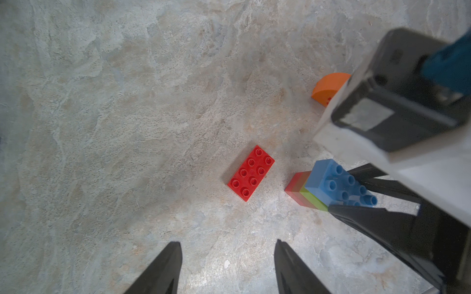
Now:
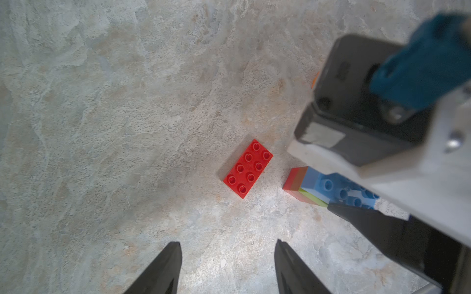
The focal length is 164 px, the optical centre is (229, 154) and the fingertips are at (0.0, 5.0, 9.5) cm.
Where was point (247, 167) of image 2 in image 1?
[250, 171]
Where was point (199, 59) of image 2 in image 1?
[205, 70]
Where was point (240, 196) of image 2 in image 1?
[243, 199]
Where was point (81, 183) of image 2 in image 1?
[94, 185]
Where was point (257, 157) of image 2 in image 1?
[260, 162]
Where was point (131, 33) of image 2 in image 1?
[142, 47]
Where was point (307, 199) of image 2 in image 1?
[308, 203]
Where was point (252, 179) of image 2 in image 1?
[255, 183]
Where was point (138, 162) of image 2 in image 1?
[147, 166]
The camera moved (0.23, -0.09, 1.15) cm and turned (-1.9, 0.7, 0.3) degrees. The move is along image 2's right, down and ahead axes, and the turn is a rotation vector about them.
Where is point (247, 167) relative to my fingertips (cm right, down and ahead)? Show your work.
In image 1: (250, 171)
Lens distortion: small
Corrected for the turn = (250, 171) rotated by (1.9, -0.7, -0.3) degrees = (248, 165)
Shift in y = 165 - 167 = -2 px, too small to triangulate
Estimated depth ~ 19.5 cm
Right of the camera = (x - centre x) * depth / focal length = (247 - 229) * 19.5 / 164 = 2.1 cm
Down from the camera = (y - centre y) * depth / focal length = (167 - 154) * 19.5 / 164 = 1.5 cm
From the fingertips = (right, down, depth) - fingertips = (2.1, 1.5, 19.5) - (0.0, 5.0, 9.5) = (2.1, -3.5, 10.0) cm
Would closing now pinch that exact spot? no
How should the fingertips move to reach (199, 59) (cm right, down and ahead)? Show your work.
In image 1: (205, 70)
Lens distortion: small
Corrected for the turn = (205, 70) rotated by (1.9, -0.7, -0.3) degrees = (202, 63)
Shift in y = 63 - 59 = 4 px, too small to triangulate
Estimated depth ~ 22.1 cm
Right of the camera ~ -4.0 cm
Down from the camera ~ -12.1 cm
From the fingertips = (right, down, depth) - fingertips = (-4.0, -12.1, 22.1) - (0.0, 5.0, 9.5) = (-4.0, -17.1, 12.6) cm
Would closing now pinch that exact spot? no
